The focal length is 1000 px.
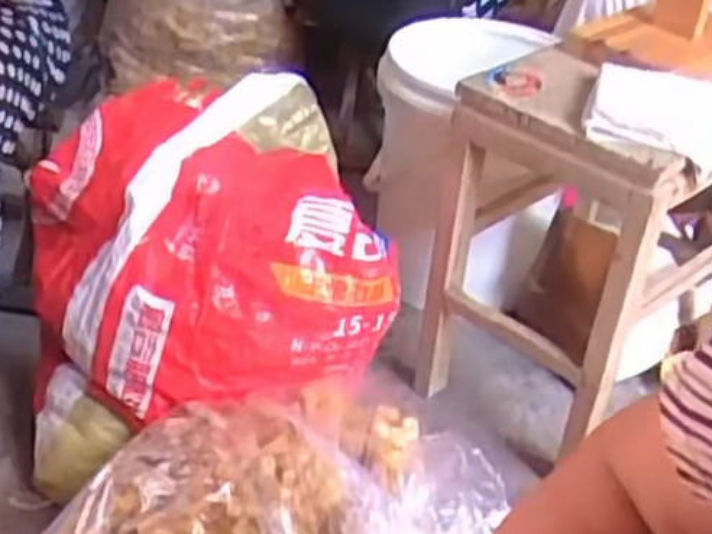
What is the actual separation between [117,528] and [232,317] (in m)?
0.23

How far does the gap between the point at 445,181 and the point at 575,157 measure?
25.8 cm

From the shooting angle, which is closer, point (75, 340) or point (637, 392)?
point (75, 340)

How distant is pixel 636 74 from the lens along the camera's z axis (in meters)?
1.03

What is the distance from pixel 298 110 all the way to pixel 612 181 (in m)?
0.43

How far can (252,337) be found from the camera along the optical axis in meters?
1.05

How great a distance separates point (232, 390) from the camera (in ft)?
3.38

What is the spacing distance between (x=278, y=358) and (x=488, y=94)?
1.154 feet

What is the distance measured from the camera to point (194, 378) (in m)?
1.05

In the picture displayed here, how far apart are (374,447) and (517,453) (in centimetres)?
30.6

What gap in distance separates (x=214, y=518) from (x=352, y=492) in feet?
0.41

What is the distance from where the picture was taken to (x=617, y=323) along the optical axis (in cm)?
104.1

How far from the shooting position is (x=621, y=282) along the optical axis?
1.01 m

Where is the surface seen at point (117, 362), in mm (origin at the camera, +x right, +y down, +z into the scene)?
(-252, 101, 1061)

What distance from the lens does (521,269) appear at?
4.688ft

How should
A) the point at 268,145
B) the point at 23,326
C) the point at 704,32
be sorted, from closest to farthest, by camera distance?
the point at 704,32
the point at 268,145
the point at 23,326

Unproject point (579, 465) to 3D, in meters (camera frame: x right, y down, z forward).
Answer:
(0.091, 0.080, 0.406)

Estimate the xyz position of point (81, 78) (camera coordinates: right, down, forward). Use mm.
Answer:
(-360, -247, 1314)

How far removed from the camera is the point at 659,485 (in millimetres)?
396

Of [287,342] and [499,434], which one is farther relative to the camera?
[499,434]

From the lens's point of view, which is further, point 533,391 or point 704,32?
point 533,391

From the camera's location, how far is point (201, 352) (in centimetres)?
104.0

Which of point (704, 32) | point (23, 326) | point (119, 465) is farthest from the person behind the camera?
point (23, 326)
